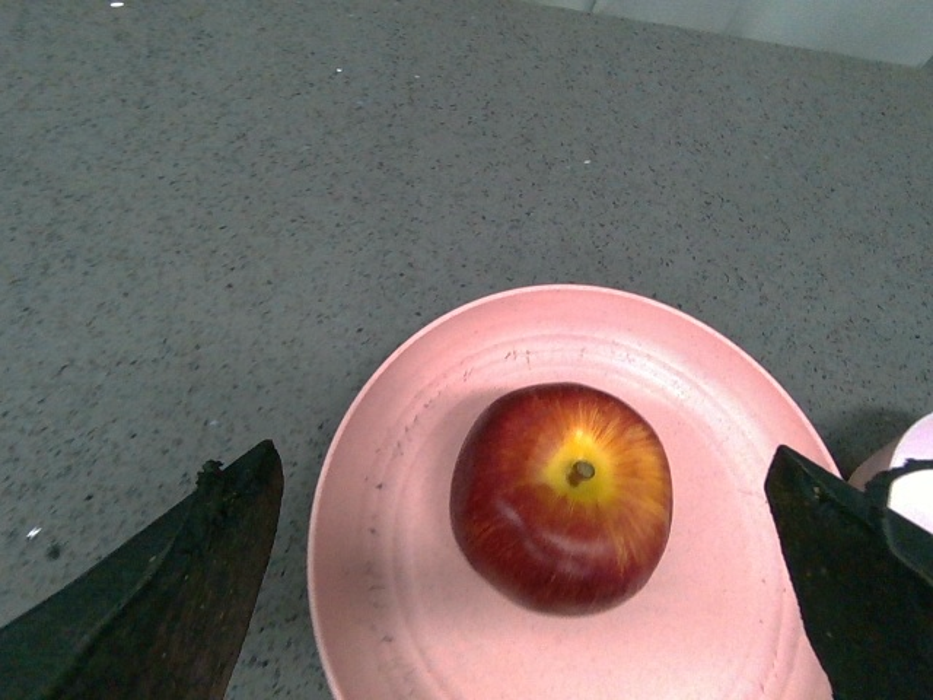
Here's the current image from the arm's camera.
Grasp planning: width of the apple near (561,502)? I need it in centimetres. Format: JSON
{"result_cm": 7.1}
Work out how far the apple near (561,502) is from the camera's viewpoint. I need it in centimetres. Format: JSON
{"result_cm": 18.0}
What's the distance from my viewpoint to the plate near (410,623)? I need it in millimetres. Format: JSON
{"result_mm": 224}
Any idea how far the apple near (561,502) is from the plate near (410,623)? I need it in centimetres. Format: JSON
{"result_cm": 8.9}
